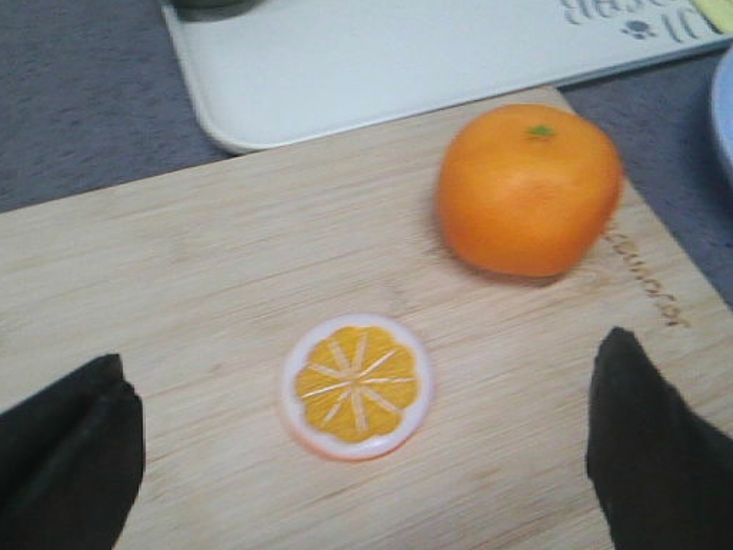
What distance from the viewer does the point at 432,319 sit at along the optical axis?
28.6cm

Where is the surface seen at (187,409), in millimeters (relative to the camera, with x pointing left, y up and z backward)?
(65, -49, -259)

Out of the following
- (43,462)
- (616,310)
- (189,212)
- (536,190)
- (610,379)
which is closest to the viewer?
(43,462)

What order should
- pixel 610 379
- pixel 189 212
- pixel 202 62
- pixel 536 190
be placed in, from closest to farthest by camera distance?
pixel 610 379 < pixel 536 190 < pixel 189 212 < pixel 202 62

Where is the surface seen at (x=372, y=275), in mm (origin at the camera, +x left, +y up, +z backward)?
(-2, 0, -297)

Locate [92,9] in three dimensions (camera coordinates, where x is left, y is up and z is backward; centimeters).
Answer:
(16.4, 15.9, -42.3)

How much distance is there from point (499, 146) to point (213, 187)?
132mm

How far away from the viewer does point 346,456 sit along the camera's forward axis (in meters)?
0.247

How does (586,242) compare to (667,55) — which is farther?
(667,55)

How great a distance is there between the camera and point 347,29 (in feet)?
1.372

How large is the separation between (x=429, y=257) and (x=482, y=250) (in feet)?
0.104

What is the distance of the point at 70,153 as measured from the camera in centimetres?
35.1

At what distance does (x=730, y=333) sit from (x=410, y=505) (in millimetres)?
148

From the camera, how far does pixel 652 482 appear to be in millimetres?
90

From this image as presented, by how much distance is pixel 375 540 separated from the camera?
0.768 ft

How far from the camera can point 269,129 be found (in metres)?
0.364

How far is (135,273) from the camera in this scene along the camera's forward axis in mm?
292

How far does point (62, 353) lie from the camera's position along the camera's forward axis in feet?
0.884

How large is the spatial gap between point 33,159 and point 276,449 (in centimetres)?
20.1

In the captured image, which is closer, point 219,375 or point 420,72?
point 219,375

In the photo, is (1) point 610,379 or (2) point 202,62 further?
(2) point 202,62

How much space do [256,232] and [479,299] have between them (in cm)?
10.1

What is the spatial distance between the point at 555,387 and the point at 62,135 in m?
0.268
